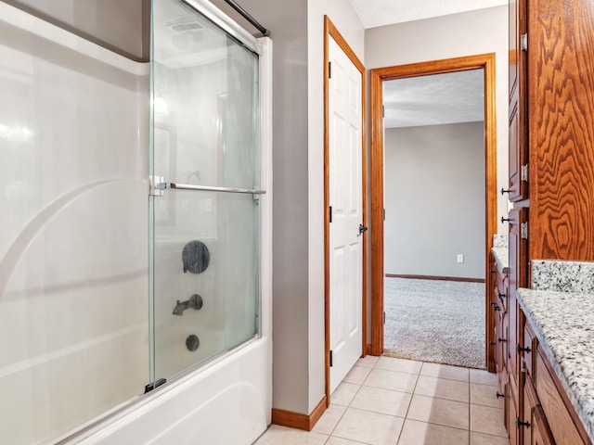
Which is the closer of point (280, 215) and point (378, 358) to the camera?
point (280, 215)

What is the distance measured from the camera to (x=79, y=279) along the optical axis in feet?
5.99

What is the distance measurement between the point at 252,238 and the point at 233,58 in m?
0.87

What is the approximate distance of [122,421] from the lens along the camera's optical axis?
1.29 metres

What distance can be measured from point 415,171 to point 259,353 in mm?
5360

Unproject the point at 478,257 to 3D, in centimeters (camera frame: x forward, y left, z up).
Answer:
(647, -278, -53)

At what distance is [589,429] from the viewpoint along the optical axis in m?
0.50

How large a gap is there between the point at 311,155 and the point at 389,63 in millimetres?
1497

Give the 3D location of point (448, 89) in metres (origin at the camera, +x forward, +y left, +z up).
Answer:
(4.88, -1.75, 1.54)

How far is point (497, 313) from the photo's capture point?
7.86ft

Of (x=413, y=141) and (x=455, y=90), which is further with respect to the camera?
(x=413, y=141)

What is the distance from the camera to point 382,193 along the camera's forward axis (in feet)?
10.7

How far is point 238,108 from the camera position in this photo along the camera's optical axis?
6.63 ft

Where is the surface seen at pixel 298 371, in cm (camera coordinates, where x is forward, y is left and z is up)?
(213, -1, -75)

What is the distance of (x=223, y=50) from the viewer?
1915mm

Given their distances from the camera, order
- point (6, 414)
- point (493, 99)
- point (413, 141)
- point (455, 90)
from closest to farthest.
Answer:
point (6, 414), point (493, 99), point (455, 90), point (413, 141)

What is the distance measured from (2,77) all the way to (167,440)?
1424 millimetres

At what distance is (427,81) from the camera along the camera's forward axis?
459 centimetres

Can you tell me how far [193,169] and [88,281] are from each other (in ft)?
2.30

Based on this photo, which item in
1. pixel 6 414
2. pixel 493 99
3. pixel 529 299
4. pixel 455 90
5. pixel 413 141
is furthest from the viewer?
pixel 413 141

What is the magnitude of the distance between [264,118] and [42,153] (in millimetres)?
1008

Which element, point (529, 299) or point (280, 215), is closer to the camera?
point (529, 299)

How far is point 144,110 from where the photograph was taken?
214 cm
